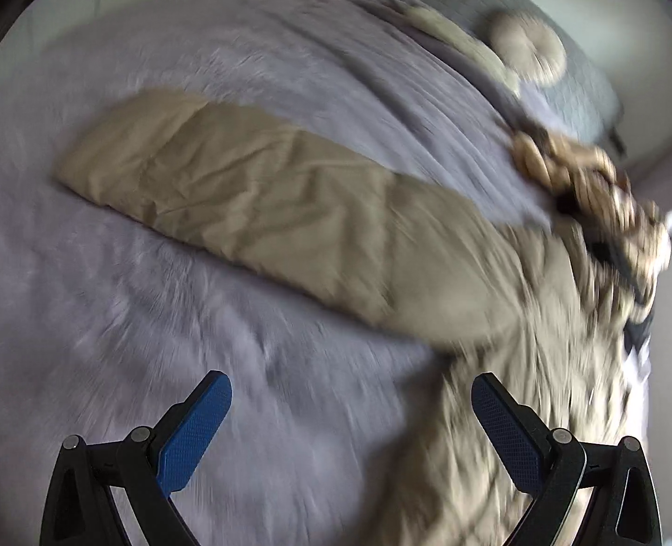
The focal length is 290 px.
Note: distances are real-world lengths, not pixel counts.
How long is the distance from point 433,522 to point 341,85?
1.356 feet

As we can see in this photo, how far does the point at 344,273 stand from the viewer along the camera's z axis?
0.168 meters

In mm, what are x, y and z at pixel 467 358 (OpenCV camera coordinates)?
(96, 61, 188)

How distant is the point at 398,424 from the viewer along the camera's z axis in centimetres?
15.9

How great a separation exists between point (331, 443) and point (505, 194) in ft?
1.254

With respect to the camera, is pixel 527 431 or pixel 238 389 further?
pixel 238 389

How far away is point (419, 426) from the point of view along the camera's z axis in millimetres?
163

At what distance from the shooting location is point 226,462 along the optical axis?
11.2 centimetres

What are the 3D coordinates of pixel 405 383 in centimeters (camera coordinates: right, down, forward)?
(4.5, 7.1, 17.4)

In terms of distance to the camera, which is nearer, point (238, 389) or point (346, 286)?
point (238, 389)

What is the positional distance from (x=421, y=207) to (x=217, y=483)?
226 mm

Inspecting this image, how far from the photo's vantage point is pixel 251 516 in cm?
10.2

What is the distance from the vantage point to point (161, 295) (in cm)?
13.6

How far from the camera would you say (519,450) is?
60 millimetres

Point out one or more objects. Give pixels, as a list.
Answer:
- round cream cushion (529,47)

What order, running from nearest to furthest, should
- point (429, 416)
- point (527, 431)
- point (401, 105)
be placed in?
point (527, 431) < point (429, 416) < point (401, 105)

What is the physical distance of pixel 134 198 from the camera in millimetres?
145

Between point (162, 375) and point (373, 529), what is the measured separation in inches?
5.83
